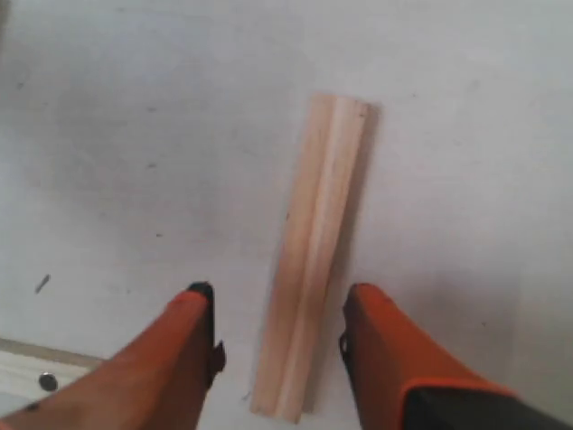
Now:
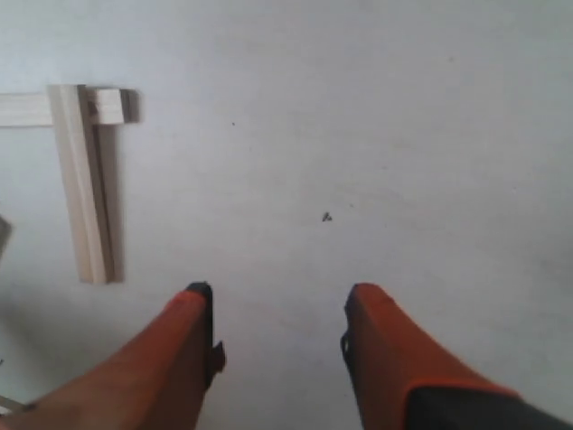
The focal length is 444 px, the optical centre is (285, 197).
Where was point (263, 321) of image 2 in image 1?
[572, 118]
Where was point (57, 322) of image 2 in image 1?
[152, 182]
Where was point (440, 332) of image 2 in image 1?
out of view
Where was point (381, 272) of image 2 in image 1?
out of view
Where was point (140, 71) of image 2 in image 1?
out of view
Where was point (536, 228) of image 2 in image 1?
out of view
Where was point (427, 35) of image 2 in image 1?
out of view
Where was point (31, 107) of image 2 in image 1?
out of view
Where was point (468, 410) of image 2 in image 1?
on the gripper
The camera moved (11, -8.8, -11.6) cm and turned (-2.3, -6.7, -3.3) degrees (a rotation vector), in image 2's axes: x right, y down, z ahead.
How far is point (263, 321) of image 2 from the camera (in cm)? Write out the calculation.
In image 1: (572, 118)
Lens distortion: small
With the camera's turn undone = (572, 118) rotated by (2.3, 6.7, 3.3) degrees = (660, 111)
Disparity in x = 660 − 263 = 397 px
Pixels from centre = 660 − 285 = 375 px
Depth = (focal length × move right − pixels from centre × move ahead) ÷ disparity = (444 × 11 − 375 × (-11.6)) ÷ 397 = (4884 − (-4350)) ÷ 397 = 9234 ÷ 397 = 23.3 cm
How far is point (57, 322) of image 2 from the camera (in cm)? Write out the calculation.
In image 1: (152, 182)
Lens distortion: small
With the camera's turn undone = (152, 182) rotated by (2.3, 6.7, 3.3) degrees = (208, 159)
Disparity in y = 159 − 322 = -163 px
Pixels from centre = 159 − 197 = -38 px
Depth = (focal length × move down − pixels from centre × move ahead) ÷ disparity = (444 × (-8.8) − (-38) × (-11.6)) ÷ (-163) = (-3907.2 − 440.8) ÷ (-163) = -4348 ÷ (-163) = 26.7 cm
